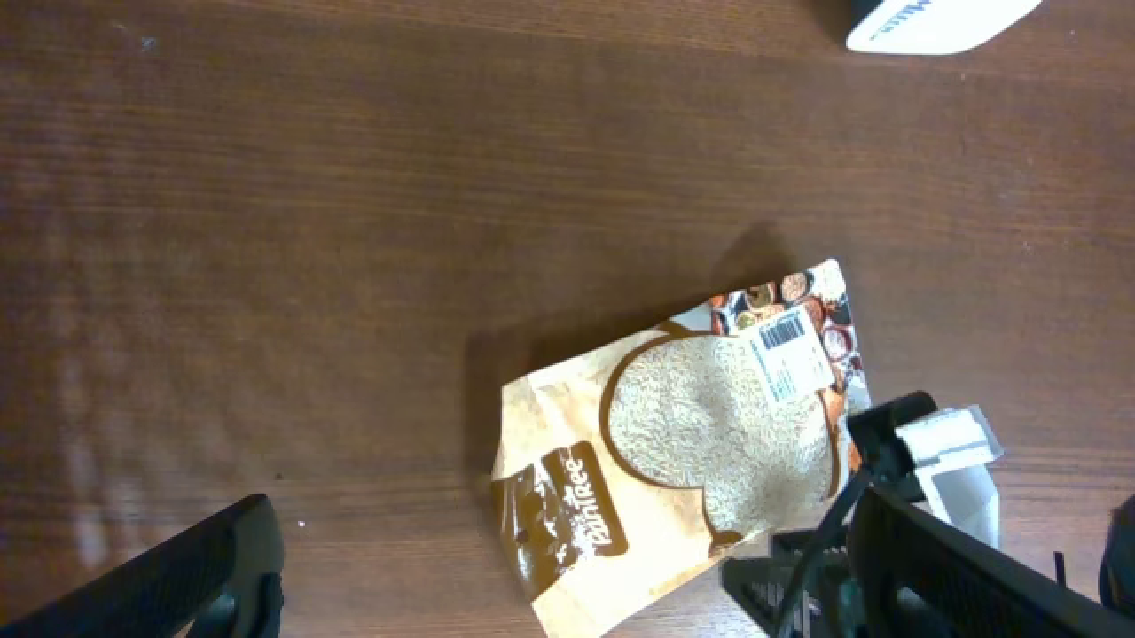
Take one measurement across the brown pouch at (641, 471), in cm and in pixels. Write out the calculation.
Real span ~ 22.7 cm
Opposite edges: (500, 531), (864, 379)
Span in pixels = sqrt((864 - 500)**2 + (531 - 379)**2) = 394 px
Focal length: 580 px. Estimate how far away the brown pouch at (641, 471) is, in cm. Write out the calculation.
Depth = focal length * real span / span in pixels = 580 * 22.7 / 394 = 33.4 cm
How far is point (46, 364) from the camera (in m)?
0.288
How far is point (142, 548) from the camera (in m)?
0.300
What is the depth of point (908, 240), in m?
0.361
